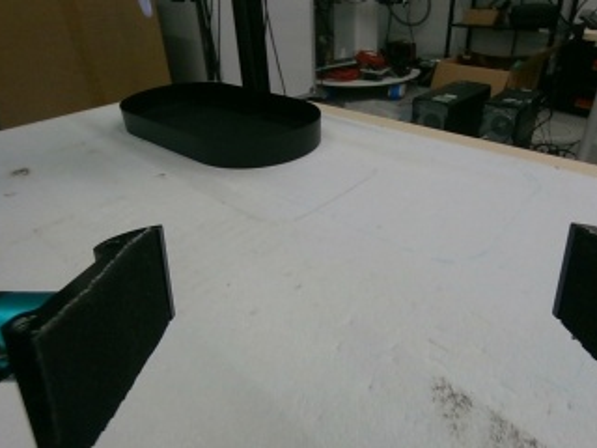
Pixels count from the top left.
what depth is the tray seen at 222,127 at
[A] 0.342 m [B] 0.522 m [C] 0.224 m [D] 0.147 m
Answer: B
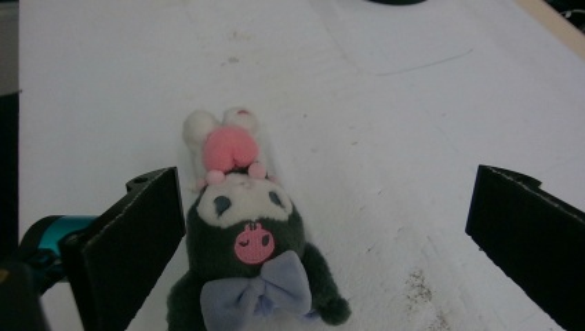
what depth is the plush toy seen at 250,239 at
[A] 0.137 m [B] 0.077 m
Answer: A
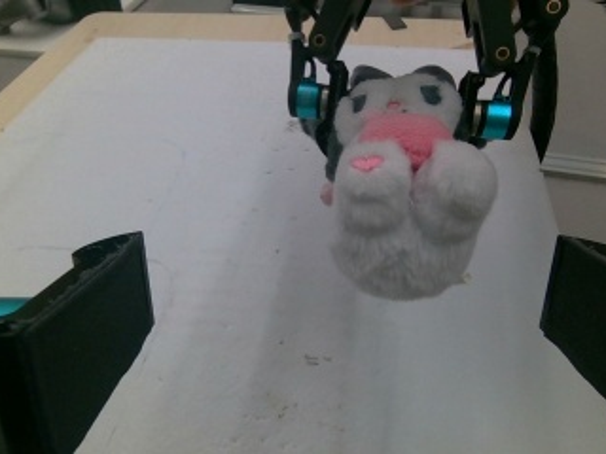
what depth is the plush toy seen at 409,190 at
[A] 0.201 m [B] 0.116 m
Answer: B
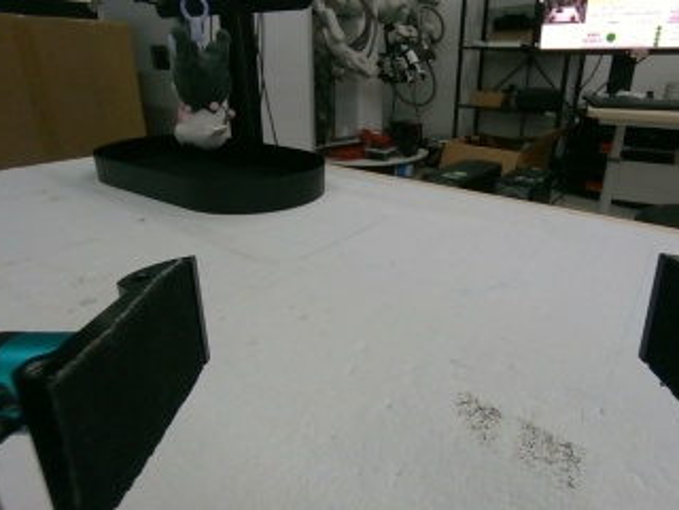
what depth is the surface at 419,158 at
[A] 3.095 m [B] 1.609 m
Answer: A
